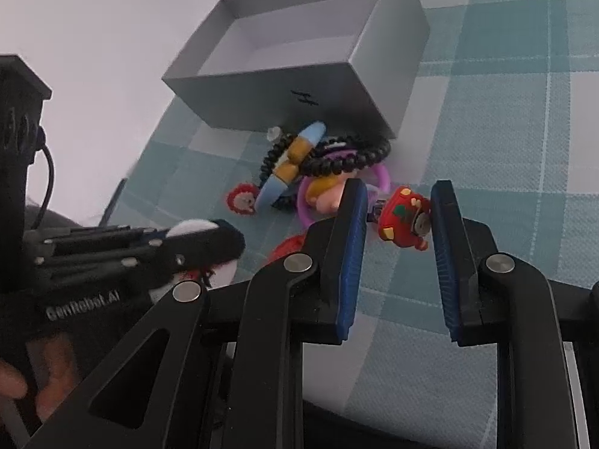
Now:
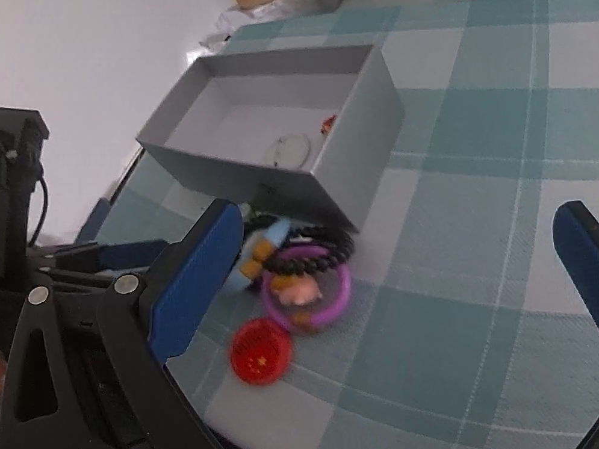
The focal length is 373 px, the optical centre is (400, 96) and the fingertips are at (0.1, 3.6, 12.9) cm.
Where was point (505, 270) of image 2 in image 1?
[544, 156]
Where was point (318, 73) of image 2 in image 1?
out of view
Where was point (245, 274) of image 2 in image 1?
[281, 178]
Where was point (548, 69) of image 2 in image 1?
out of view
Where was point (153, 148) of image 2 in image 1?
[183, 82]
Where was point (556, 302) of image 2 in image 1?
out of view
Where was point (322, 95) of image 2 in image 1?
[348, 20]
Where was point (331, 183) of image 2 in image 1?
[366, 77]
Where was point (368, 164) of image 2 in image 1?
[399, 70]
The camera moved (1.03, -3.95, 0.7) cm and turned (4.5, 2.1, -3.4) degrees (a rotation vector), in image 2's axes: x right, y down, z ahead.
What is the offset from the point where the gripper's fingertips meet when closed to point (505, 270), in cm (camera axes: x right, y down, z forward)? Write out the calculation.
In image 1: (544, 156)
Lens distortion: too large to triangulate
Estimated depth ≈ 16.5 cm
Right of the camera ≈ 5.2 cm
Down from the camera ≈ 8.6 cm
From the fingertips = (right, down, depth) - fingertips = (5.2, 8.6, 16.5) - (0.1, 3.6, 12.9) = (5.1, 5.0, 3.6) cm
Is that point where the fingertips would close? no
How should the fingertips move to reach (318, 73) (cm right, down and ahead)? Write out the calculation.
In image 1: out of view, so can't triangulate
Estimated depth ≈ 26.1 cm
Right of the camera ≈ -5.9 cm
Down from the camera ≈ -1.6 cm
From the fingertips = (right, down, depth) - fingertips = (-5.9, -1.6, 26.1) - (0.1, 3.6, 12.9) = (-6.0, -5.2, 13.2) cm
Is that point where the fingertips would close? no
